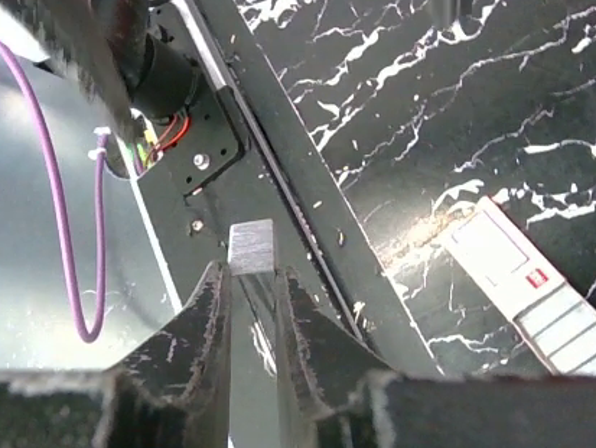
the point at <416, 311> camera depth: 37.6 centimetres
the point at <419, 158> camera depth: 39.5 centimetres
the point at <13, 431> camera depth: 3.1 centimetres
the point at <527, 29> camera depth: 37.5 centimetres
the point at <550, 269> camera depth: 33.3 centimetres
